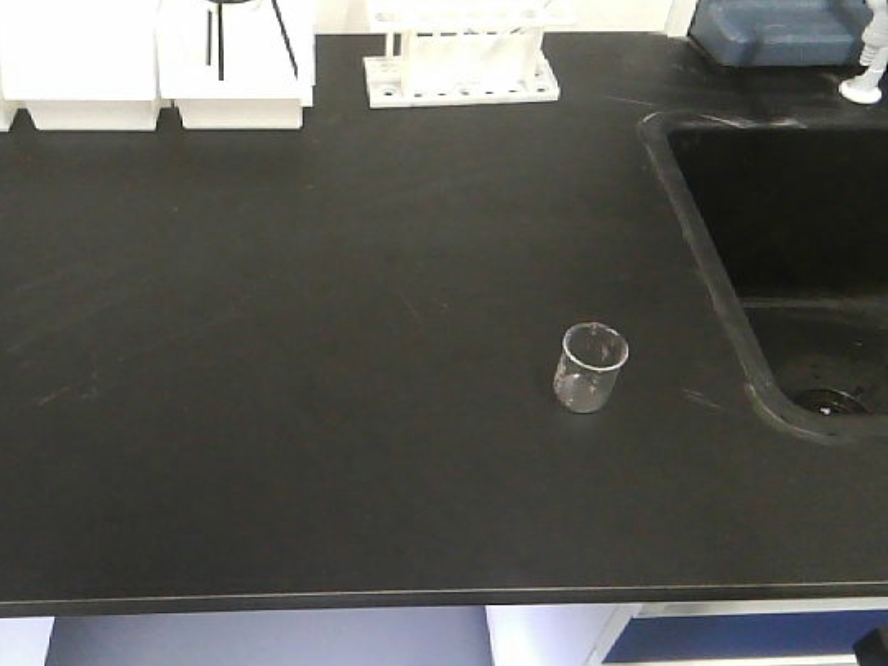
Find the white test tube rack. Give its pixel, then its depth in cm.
(433, 56), 91.6 cm
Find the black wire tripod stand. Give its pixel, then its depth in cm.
(221, 60), 96.7 cm
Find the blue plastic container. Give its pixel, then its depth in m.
(740, 23), 0.966 m
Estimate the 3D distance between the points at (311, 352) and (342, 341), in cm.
3.0
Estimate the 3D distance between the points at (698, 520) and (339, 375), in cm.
29.5
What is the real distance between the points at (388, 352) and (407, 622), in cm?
76.9
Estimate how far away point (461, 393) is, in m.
0.657
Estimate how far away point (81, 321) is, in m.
0.710
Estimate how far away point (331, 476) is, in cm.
60.6
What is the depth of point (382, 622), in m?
1.335
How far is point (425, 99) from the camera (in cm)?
92.7
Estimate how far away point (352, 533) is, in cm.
57.7
